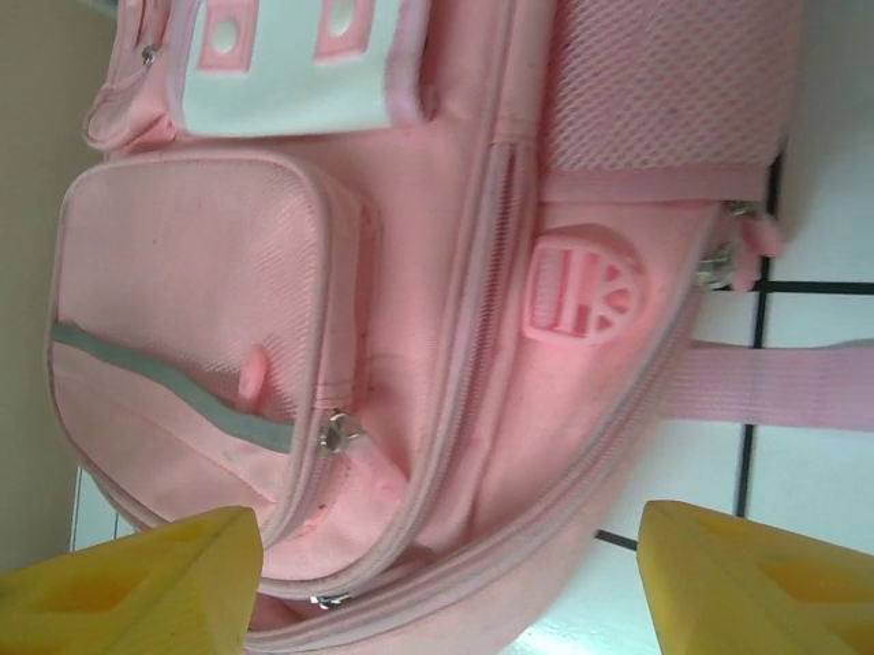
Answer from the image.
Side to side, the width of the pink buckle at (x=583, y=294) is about 3.5cm.
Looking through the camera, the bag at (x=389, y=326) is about 17.6cm away.
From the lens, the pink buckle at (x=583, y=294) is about 16.3cm away.
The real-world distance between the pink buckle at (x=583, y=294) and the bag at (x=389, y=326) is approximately 6.2cm.
